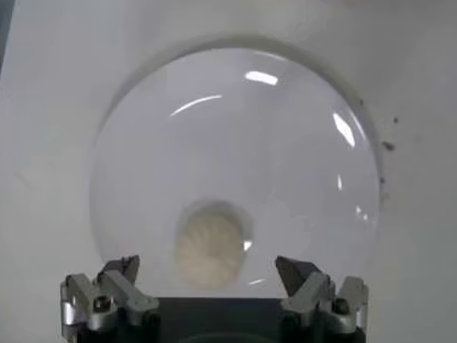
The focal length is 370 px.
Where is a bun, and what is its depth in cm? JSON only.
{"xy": [213, 244], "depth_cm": 38.2}
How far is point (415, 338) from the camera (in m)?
0.42
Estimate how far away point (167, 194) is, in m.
0.41
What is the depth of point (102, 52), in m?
0.40
